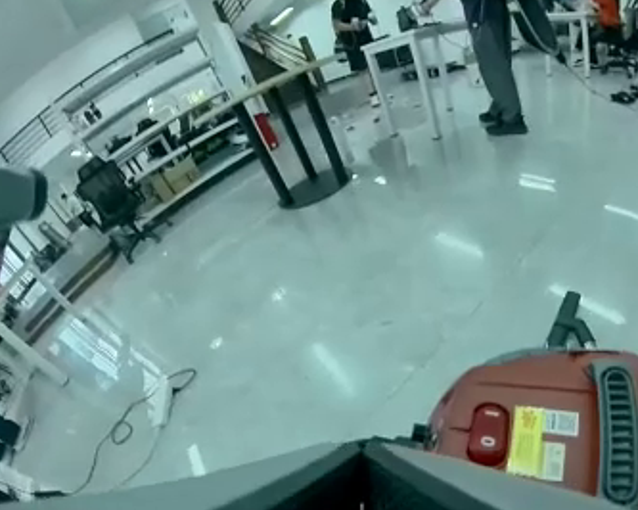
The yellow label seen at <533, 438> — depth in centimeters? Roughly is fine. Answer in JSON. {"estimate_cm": 17}
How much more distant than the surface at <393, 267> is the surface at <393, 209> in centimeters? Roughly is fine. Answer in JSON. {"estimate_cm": 34}
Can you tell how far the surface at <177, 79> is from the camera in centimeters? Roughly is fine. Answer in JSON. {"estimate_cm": 335}
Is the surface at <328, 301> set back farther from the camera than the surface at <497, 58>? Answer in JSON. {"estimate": false}
